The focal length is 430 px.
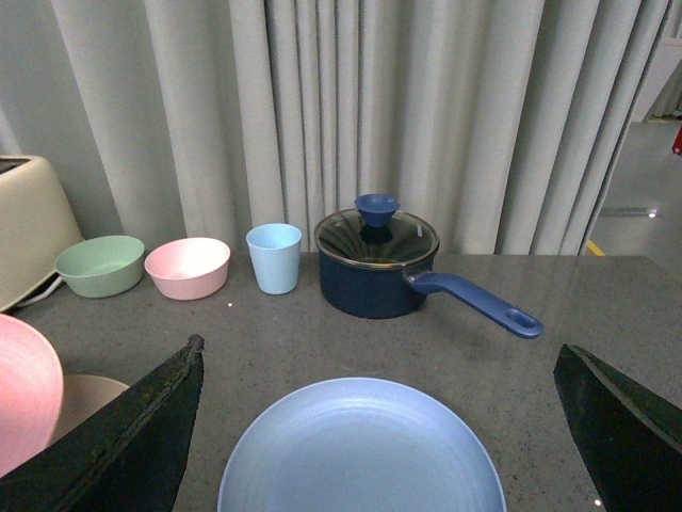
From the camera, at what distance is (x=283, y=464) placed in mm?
364

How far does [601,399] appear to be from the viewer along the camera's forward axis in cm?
8.4

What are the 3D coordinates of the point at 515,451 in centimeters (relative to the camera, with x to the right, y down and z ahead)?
(16.1, 17.7, 39.0)

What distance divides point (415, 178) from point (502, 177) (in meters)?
0.131

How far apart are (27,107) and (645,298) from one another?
930 mm

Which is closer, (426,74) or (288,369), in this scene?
(288,369)

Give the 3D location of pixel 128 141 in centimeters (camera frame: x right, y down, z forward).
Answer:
(-31.7, -17.8, 62.6)

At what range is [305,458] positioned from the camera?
372 mm

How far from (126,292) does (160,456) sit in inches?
23.46

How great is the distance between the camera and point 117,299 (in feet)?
1.944

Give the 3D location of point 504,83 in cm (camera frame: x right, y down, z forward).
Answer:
(21.9, -23.8, 56.5)

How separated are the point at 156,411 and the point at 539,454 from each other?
40.6 centimetres

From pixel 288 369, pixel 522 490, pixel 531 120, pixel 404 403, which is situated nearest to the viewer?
pixel 522 490

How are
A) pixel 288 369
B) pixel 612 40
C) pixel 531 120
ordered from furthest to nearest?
pixel 531 120
pixel 612 40
pixel 288 369

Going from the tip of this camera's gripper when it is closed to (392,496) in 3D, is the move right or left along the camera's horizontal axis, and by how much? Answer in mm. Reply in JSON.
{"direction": "right", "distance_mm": 34}

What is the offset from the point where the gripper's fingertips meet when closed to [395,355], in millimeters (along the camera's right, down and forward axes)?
(56, 89, 400)

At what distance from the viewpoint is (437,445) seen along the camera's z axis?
1.244 feet

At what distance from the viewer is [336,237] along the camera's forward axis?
57.6 centimetres

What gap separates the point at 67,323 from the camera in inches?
21.46

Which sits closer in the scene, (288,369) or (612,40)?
(288,369)

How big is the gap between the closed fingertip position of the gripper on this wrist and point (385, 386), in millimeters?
334

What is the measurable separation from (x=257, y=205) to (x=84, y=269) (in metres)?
0.276

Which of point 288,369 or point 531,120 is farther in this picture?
point 531,120

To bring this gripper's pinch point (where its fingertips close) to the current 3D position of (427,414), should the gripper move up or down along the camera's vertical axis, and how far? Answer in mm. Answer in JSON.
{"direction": "down", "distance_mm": 122}

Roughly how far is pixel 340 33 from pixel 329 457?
1.592 feet

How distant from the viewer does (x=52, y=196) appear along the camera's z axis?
0.615m

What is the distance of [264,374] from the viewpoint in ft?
1.542
